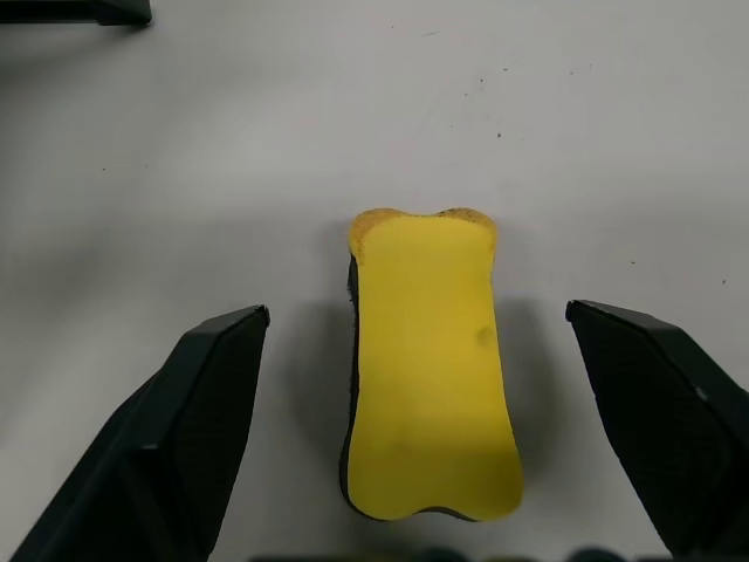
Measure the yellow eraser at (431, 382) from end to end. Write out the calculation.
Real size ≈ 6.5 cm
Edge pixels: (431, 216), (431, 509)
Size in the image = 509 - 216 = 293 px
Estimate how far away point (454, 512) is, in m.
0.090
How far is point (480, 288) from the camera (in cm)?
10.8
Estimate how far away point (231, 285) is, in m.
0.124
